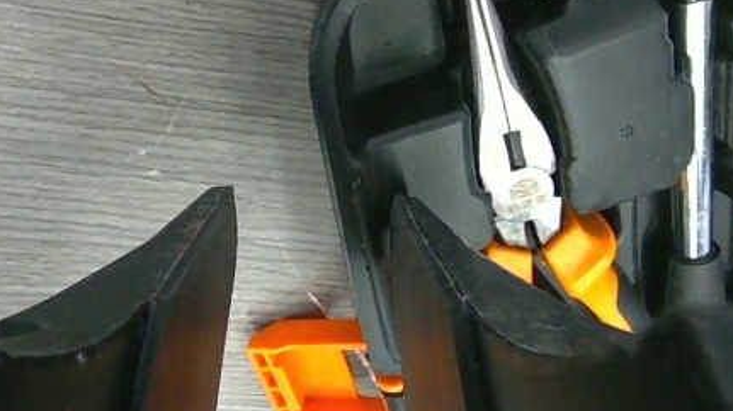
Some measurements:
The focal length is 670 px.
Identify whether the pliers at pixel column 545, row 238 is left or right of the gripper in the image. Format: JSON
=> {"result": "right"}
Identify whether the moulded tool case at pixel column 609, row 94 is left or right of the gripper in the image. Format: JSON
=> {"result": "right"}
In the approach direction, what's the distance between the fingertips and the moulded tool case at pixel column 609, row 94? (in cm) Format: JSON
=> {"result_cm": 1.8}
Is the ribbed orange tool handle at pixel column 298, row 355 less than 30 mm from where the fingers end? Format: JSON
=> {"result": false}
